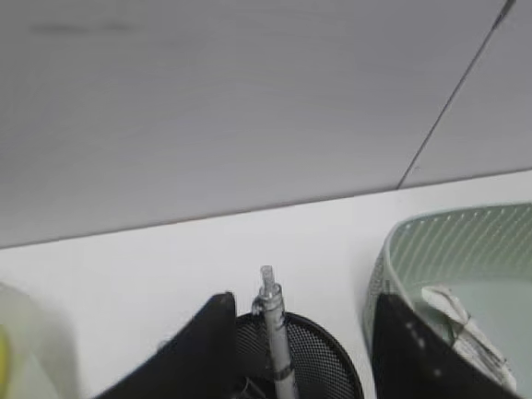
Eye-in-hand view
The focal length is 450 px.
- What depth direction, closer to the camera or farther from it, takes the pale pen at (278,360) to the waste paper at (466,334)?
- Farther.
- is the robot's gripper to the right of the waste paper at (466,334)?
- No.
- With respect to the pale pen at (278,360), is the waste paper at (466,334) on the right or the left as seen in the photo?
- Right.
